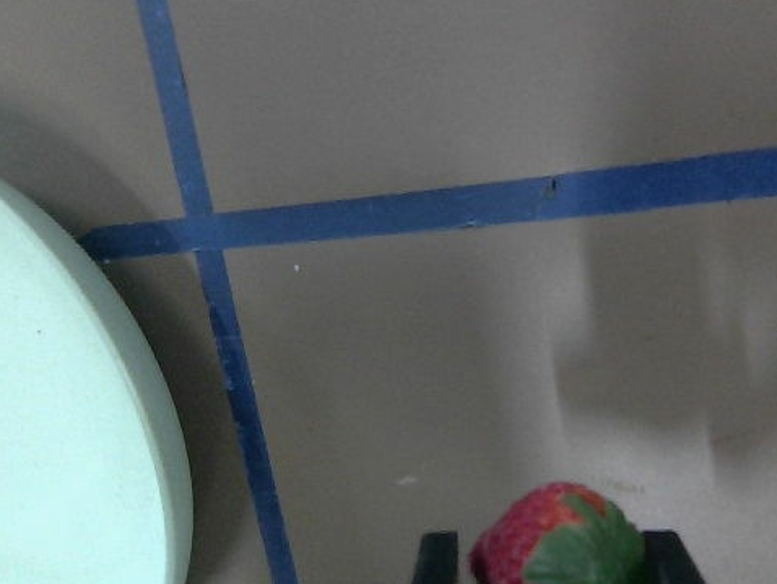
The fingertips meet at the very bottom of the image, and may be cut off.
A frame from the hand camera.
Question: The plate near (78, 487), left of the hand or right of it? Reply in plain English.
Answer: Left, I think.

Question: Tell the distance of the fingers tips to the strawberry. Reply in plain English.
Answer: Around 2.7 centimeters, I'd say.

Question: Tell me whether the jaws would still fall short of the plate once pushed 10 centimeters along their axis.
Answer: no

